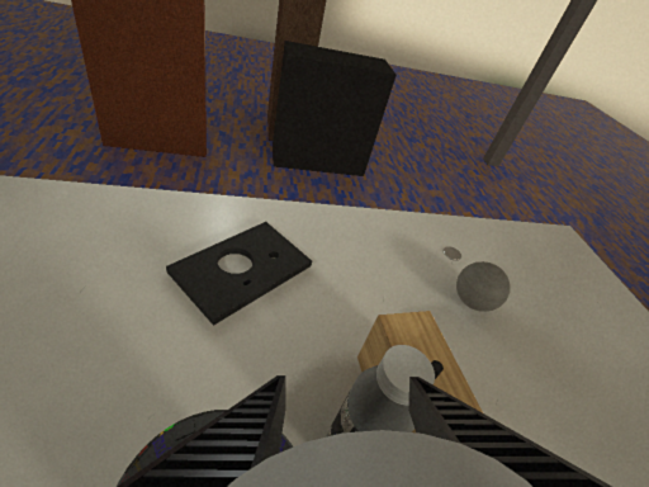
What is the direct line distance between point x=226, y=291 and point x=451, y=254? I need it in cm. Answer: around 30.1cm
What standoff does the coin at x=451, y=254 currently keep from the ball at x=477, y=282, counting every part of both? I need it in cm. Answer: around 4.5cm
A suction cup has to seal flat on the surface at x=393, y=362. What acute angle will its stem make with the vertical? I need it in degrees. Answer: around 0°
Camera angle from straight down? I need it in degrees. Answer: around 49°
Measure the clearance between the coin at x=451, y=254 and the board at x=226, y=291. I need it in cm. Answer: around 18.9cm
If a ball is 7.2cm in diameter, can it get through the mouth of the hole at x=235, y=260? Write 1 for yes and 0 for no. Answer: 0
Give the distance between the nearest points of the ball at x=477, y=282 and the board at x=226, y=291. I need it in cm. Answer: around 16.8cm
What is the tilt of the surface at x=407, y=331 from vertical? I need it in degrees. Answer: around 90°
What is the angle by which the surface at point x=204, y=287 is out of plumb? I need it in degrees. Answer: around 90°
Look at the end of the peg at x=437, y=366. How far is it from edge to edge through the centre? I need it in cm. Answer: around 0.9cm
